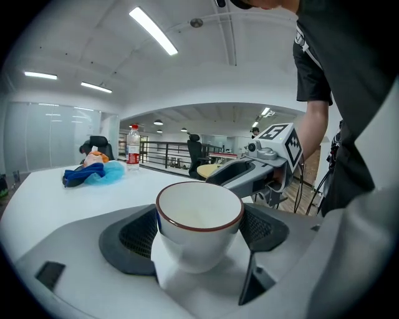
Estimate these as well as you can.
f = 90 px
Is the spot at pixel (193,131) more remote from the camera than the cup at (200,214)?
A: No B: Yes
B
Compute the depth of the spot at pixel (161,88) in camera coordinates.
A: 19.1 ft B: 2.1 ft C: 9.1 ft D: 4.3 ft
C
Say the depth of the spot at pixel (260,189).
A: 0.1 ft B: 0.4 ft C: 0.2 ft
B
